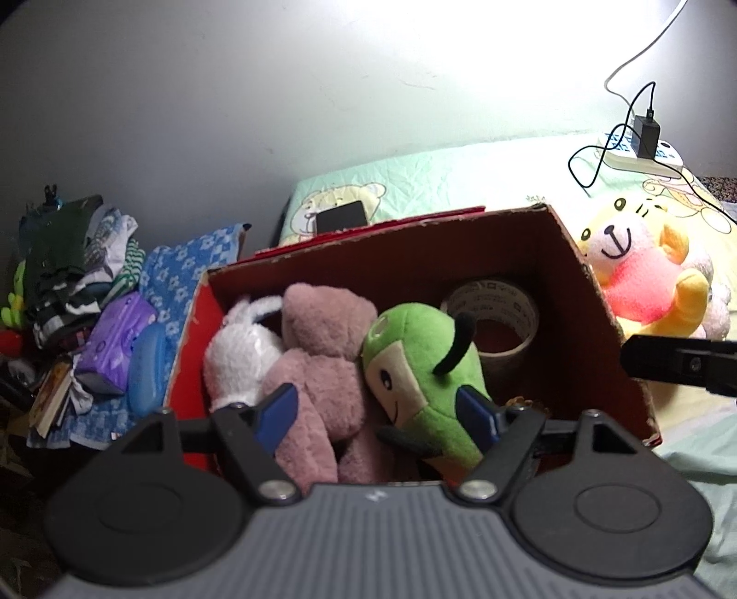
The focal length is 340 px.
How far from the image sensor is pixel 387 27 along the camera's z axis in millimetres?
411

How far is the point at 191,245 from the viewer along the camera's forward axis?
0.589 m

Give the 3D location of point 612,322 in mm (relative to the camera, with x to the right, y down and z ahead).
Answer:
(135, 9, 165)

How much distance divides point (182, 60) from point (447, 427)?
0.653m

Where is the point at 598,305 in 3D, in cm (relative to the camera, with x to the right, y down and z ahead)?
(13.5, -0.1, 18.2)

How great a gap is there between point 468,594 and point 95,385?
0.562 m

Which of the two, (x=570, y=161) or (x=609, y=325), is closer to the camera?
(x=609, y=325)

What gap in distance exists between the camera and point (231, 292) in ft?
0.947

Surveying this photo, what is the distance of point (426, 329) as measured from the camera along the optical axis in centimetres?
20.9

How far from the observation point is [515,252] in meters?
0.272

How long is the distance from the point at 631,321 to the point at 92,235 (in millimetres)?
763

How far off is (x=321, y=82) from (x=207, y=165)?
0.900 feet

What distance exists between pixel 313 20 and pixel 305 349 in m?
0.508

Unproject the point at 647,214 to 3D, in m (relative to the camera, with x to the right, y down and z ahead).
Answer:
(0.263, -0.091, 0.251)

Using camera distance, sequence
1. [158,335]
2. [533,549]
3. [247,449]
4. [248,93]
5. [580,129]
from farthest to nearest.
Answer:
[580,129] > [248,93] > [158,335] > [247,449] > [533,549]

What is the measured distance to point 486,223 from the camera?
0.825 ft

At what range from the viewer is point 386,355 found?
210 mm

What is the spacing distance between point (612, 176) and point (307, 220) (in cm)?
51.9

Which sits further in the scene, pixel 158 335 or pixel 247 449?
pixel 158 335

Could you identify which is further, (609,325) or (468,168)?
(468,168)

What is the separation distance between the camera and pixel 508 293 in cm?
29.4

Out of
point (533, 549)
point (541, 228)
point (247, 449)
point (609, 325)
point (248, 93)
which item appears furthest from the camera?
point (248, 93)

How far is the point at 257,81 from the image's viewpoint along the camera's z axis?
0.461m
